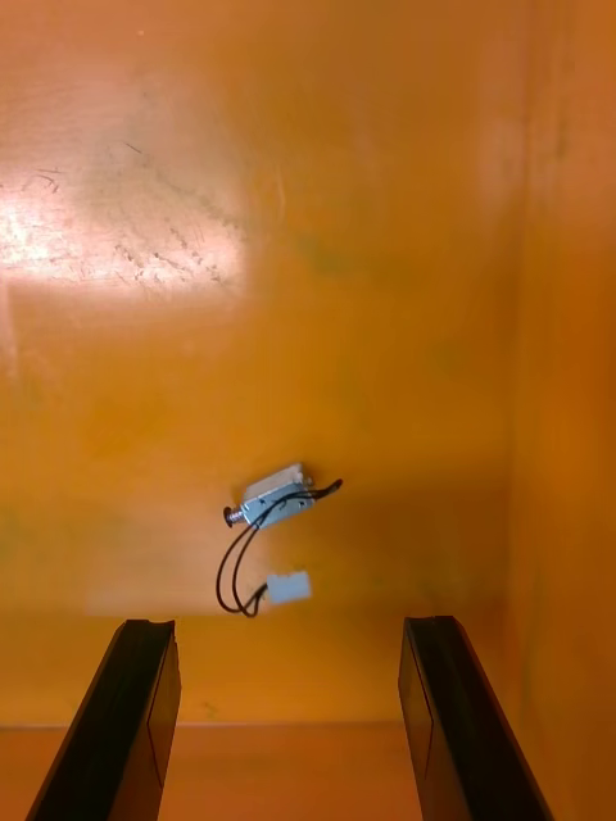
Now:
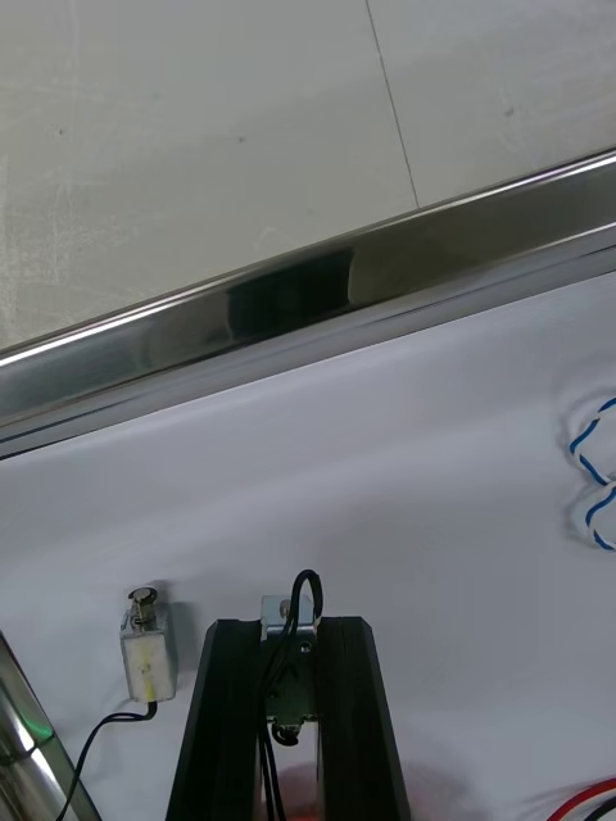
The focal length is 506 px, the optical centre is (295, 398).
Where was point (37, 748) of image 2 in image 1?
out of view
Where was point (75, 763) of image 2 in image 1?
out of view
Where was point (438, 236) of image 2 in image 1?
out of view
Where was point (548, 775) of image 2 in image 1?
out of view
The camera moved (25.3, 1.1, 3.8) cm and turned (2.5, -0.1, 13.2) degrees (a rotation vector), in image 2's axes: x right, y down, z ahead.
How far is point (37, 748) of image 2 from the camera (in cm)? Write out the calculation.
In image 1: out of view, so can't triangulate
Depth ≈ 13.5 cm
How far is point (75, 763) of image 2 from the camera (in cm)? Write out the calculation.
In image 1: out of view, so can't triangulate
Depth ≈ 14.1 cm
